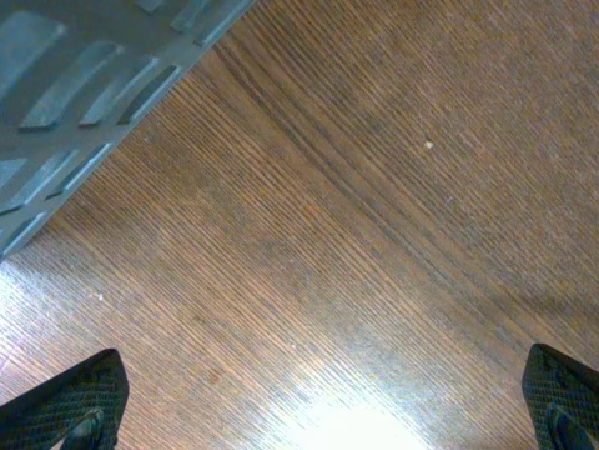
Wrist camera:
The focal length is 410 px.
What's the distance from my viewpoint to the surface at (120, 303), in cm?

20.8 cm

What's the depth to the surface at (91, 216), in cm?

20.0 cm

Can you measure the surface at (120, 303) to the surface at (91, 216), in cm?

4.5 cm

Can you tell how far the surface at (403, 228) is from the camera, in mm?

188 mm

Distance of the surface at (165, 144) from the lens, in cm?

19.0 cm

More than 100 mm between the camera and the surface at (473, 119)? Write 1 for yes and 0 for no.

1

